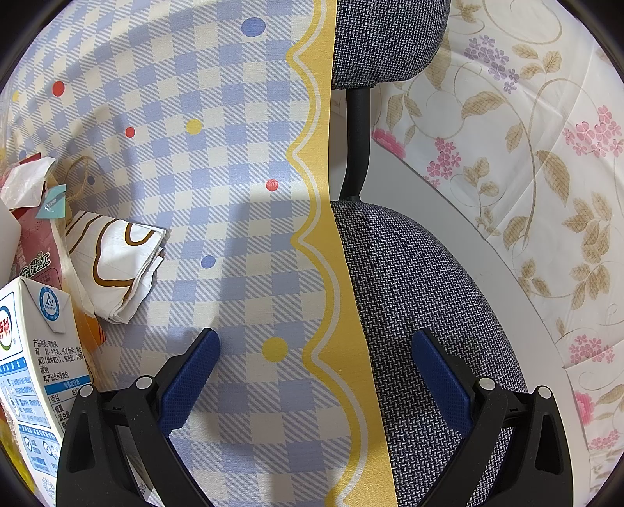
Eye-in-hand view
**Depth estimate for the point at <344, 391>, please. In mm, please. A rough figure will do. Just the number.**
99

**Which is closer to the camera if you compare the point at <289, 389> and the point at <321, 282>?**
point at <289, 389>

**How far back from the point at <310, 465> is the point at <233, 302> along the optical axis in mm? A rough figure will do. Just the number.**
47

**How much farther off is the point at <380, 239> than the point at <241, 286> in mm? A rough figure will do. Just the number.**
25

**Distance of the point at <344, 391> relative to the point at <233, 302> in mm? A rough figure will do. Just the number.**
74

